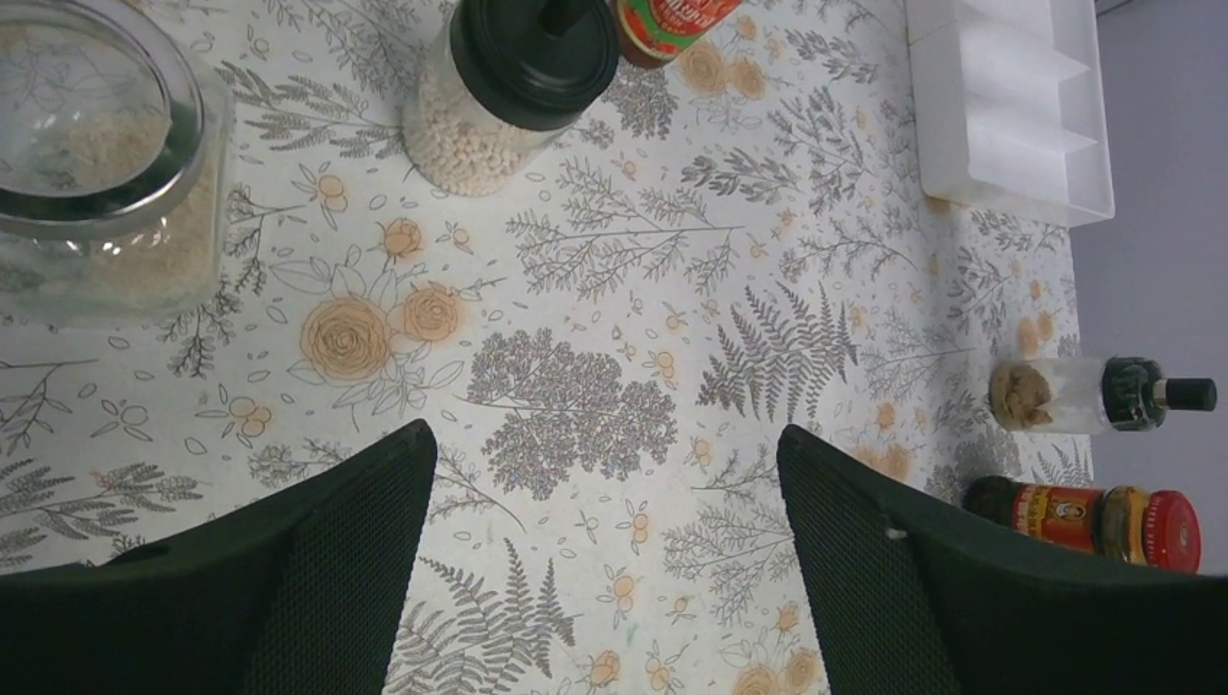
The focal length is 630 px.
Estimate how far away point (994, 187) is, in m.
0.52
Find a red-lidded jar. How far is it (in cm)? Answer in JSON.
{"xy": [1101, 519], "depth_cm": 43.7}
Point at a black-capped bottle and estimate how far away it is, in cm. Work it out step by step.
Position in the image: (1101, 394)
Edges: (1102, 358), (1102, 433)
Apparent size = 433 - 358 = 75 px
Actual size ≈ 6.1 cm
Distance = focal length × actual size / apparent size = 630 × 6.1 / 75 = 51.2 cm
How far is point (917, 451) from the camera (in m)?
0.50
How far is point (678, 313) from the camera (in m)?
0.39
